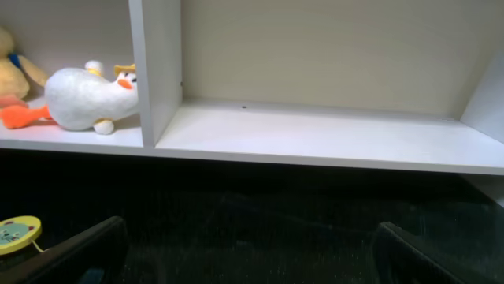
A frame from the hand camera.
**Question:** Say how far the tool tip is from the white plush duck at pixel (90, 102).
[1] 113 centimetres
[2] 16 centimetres
[3] 59 centimetres
[4] 30 centimetres
**Answer:** 4

